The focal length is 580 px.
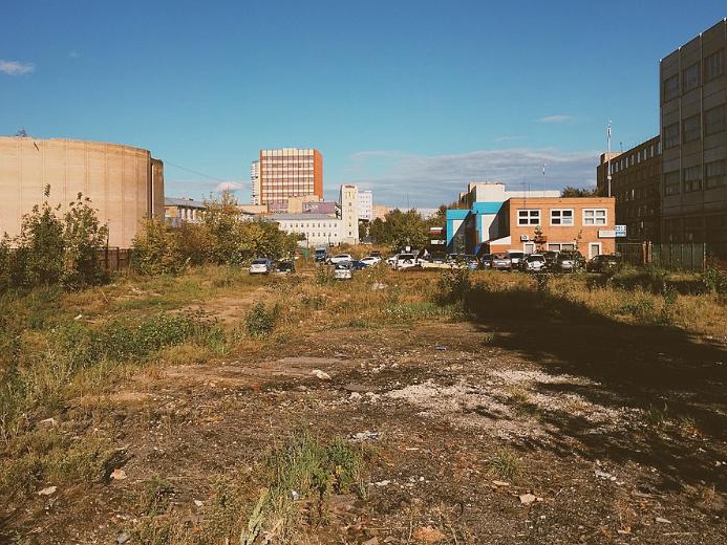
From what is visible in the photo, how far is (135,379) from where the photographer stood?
9.44 m

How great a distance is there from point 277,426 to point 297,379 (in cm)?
268

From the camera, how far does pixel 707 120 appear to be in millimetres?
50237

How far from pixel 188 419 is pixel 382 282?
20019mm

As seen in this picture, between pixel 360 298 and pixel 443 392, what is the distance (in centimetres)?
1191

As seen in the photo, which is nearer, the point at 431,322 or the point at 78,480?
the point at 78,480

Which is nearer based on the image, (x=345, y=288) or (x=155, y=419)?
(x=155, y=419)

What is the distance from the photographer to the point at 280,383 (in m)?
9.45

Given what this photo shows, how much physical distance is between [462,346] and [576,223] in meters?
49.8

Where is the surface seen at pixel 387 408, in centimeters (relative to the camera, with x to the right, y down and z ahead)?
(33, 185, 796)

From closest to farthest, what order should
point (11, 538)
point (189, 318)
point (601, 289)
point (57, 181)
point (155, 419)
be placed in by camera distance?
point (11, 538), point (155, 419), point (189, 318), point (601, 289), point (57, 181)

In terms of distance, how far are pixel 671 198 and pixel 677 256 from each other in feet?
70.3

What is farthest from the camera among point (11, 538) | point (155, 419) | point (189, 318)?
point (189, 318)

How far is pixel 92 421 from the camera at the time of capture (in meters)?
7.21

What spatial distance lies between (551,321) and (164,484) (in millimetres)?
13922

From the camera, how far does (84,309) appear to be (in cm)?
1883

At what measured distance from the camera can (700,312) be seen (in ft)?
54.0

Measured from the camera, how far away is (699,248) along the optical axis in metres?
36.7

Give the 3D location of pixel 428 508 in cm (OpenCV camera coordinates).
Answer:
(55, 200, 495)

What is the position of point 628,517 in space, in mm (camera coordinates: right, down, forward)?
(2126, 1966, 4754)

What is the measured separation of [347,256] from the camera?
5413 cm

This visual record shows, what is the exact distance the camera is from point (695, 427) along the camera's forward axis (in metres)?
7.04
